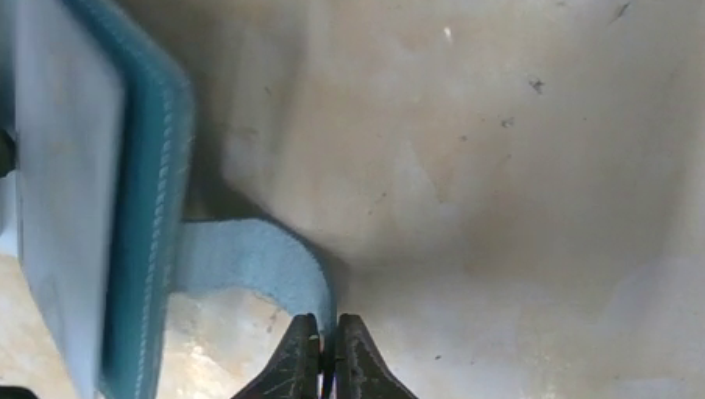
the spot at <273, 376> observed depth: 0.103 metres
camera-to-spot at <373, 35> distance: 0.131 metres
the spot at <311, 257> depth estimate: 0.158 metres
the spot at <687, 28> z-depth: 0.105 metres
the spot at <655, 72> ↔ the spot at <311, 257> distance: 0.083 metres
